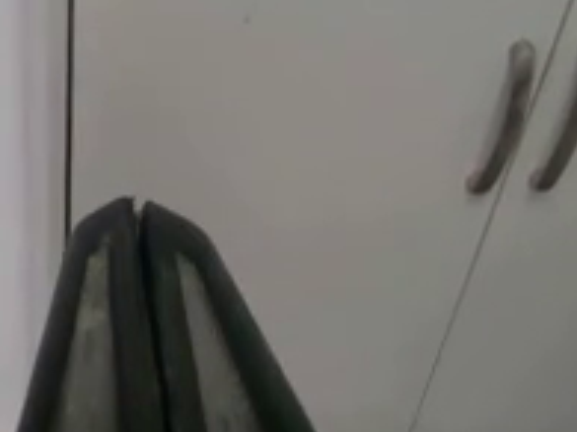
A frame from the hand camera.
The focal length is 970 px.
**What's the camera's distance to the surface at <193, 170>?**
567 millimeters

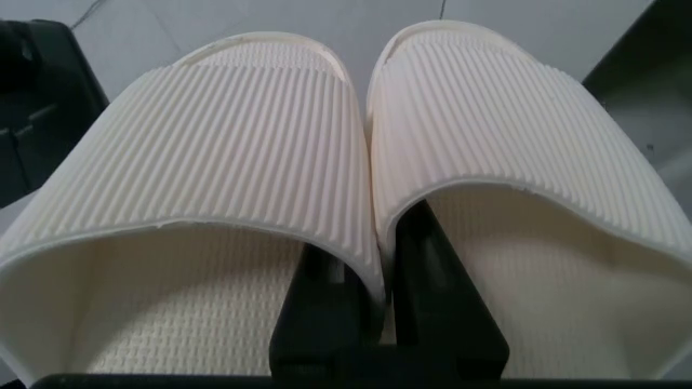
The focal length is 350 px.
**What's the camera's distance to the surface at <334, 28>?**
867 millimeters

